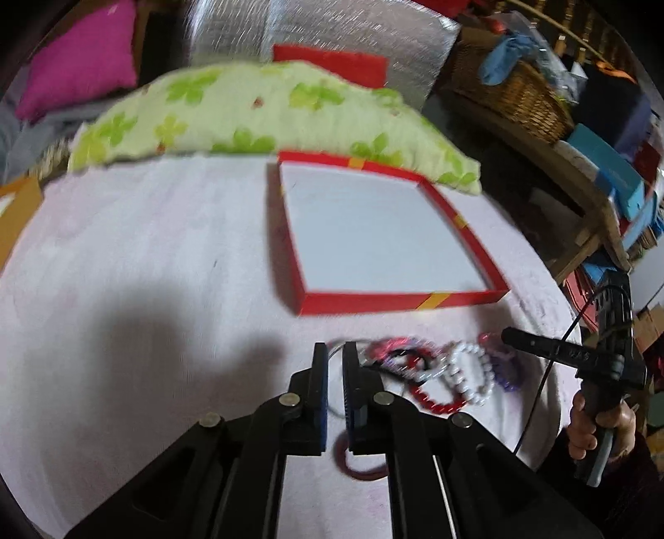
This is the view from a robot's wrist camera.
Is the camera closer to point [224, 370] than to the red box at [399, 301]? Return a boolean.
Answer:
True
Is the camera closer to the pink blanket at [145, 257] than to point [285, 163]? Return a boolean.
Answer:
True
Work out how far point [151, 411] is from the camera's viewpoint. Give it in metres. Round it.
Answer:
Approximately 0.12 m
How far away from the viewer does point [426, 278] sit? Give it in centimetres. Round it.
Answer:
Approximately 27 cm
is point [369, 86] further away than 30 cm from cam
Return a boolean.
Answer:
True
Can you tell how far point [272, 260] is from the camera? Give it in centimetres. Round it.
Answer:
Approximately 23 cm
